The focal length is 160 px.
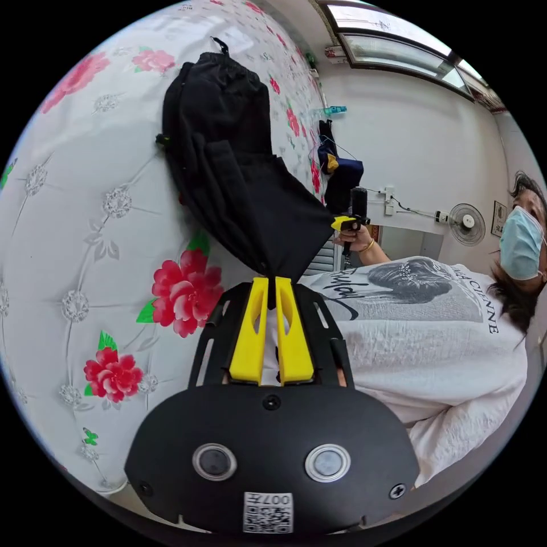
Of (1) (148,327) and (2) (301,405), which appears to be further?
(1) (148,327)

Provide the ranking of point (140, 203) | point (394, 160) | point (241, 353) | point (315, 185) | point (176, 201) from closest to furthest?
1. point (241, 353)
2. point (140, 203)
3. point (176, 201)
4. point (315, 185)
5. point (394, 160)

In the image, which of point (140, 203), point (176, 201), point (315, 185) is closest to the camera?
point (140, 203)

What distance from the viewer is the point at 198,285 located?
211mm

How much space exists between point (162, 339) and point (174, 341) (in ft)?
0.06

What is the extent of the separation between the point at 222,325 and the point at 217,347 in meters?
0.01

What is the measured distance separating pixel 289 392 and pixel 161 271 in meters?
0.18

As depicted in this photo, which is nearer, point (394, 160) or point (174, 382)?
point (174, 382)

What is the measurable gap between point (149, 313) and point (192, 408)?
0.16 m

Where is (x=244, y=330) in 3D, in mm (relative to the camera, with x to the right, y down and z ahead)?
(-16, 26, 79)

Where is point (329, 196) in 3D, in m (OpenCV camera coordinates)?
(0.338, -0.520, 0.899)

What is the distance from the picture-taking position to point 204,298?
223 millimetres

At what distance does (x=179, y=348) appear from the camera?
0.608ft

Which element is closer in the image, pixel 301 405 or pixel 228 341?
pixel 301 405

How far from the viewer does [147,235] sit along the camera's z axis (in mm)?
137

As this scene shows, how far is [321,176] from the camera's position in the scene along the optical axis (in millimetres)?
776

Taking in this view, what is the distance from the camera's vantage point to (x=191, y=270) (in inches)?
7.82

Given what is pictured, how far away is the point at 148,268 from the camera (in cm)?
14.5

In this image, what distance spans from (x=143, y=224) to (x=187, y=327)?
0.472 feet

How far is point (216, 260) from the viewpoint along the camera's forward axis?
9.25 inches

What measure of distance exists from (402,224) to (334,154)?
0.94m

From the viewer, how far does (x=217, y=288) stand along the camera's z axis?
245mm

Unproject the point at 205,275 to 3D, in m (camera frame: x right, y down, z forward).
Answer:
(-0.101, -0.006, 0.222)
